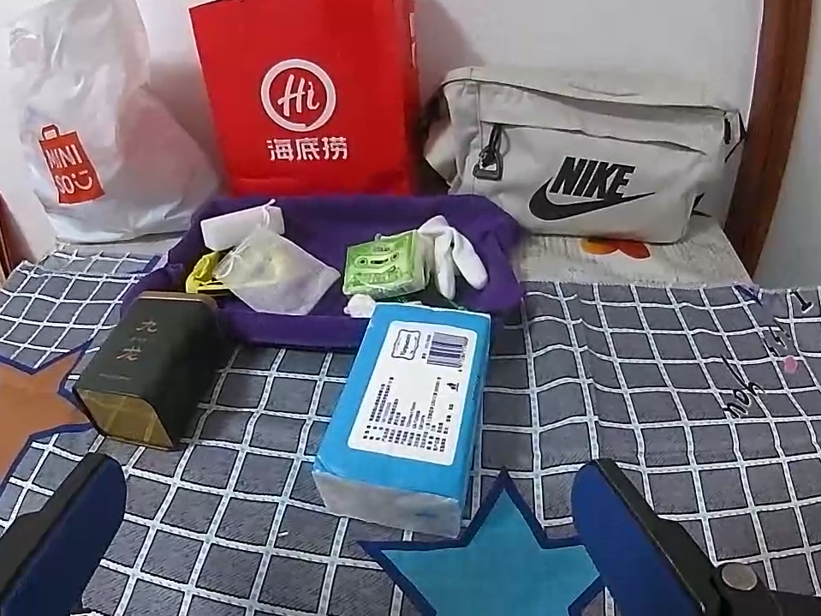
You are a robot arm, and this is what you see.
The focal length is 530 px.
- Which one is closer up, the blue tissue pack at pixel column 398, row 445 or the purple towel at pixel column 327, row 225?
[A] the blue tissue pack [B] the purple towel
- [A]
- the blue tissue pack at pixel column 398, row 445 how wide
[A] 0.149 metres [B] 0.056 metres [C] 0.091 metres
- [C]
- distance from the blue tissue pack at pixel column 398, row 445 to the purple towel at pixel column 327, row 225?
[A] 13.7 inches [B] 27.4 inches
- [A]
